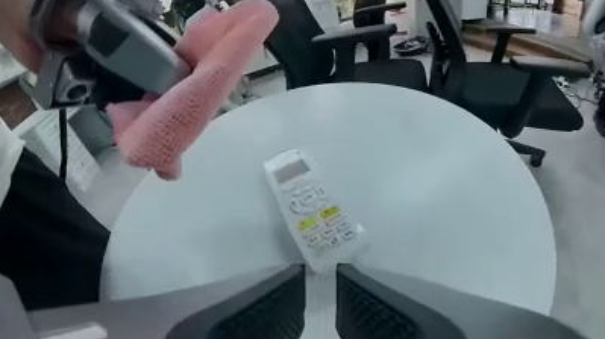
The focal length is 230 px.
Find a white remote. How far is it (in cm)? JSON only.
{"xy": [323, 232], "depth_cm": 17.0}
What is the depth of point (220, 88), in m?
0.10
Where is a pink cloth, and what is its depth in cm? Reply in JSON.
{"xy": [155, 130], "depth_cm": 8.9}
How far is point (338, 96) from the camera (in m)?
0.40
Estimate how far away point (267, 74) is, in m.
2.96
